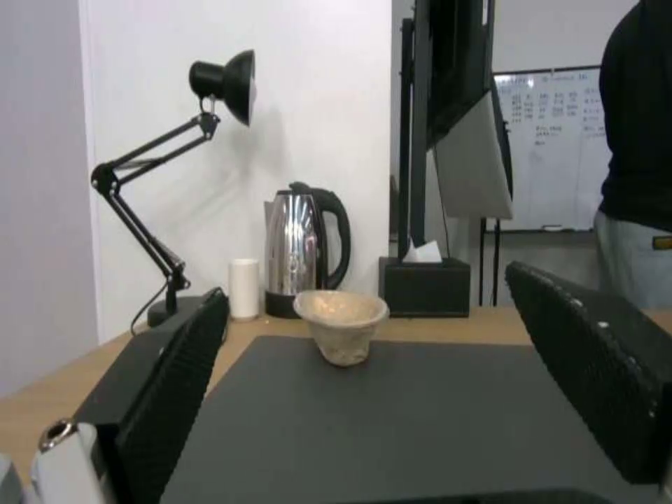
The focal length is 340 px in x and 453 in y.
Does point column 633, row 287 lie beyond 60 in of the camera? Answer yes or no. No
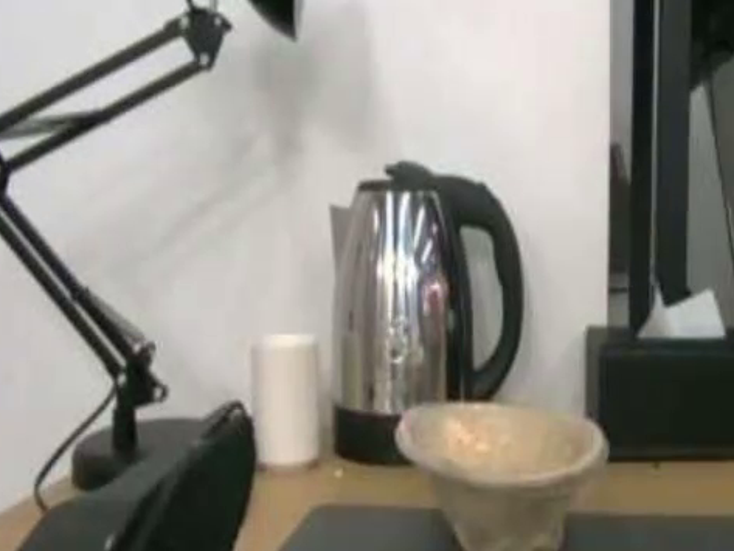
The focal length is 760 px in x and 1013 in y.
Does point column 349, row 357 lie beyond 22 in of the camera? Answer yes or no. Yes
